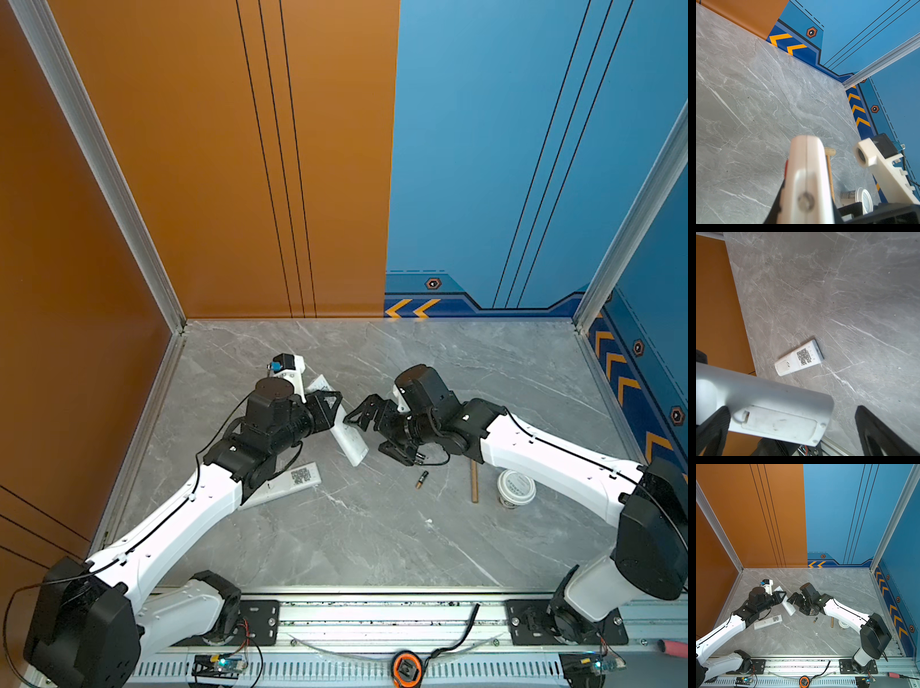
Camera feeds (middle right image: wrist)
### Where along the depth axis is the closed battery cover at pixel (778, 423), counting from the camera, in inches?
4 inches

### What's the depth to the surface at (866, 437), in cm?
9 centimetres

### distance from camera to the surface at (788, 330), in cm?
33 centimetres

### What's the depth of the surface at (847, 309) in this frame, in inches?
9 inches

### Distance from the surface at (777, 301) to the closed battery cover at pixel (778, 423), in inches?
12 inches

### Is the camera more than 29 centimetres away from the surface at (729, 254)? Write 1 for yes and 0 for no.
1

